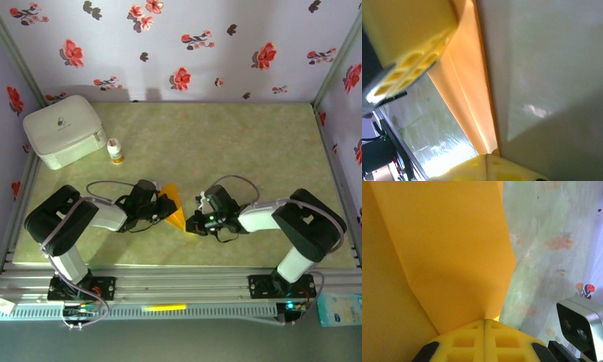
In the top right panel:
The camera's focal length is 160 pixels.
Camera-to-folded layers at (470,95) range (inches)? Answer in a sentence.
Answer: The folded layers at (470,95) sit about 3.5 inches away.
Which way, and how far, should the hand shift sideways to be centered on the folded layers at (470,95) (inches)? Tell me briefly.
Answer: 0.4 inches to the left.
